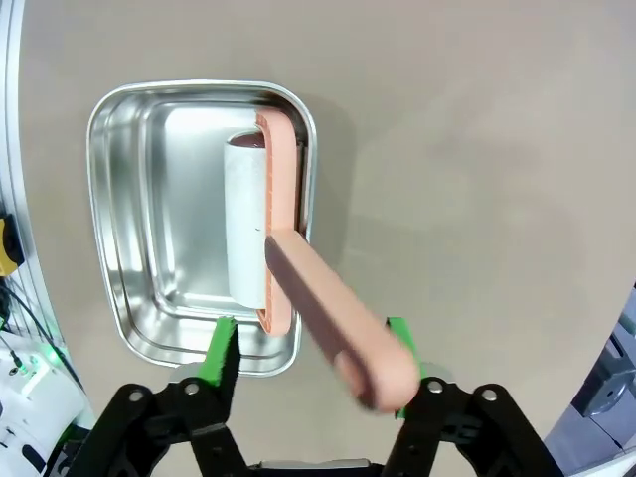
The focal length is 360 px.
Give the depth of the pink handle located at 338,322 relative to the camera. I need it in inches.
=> The pink handle located at 338,322 appears at a camera distance of 4.9 inches.
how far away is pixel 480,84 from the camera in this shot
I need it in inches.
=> Pixel 480,84 lies at roughly 8.1 inches from the camera.
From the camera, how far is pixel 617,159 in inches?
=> The range from the camera to pixel 617,159 is 8.8 inches.
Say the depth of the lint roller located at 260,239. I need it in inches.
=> The camera is separated from the lint roller located at 260,239 by 8.0 inches.
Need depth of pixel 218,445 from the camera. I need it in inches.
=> Seen from the camera, pixel 218,445 lies at a depth of 3.0 inches.
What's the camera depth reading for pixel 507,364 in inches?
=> Relative to the camera, pixel 507,364 sits at a depth of 12.2 inches.
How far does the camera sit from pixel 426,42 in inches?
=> The scene depth at pixel 426,42 is 7.7 inches.
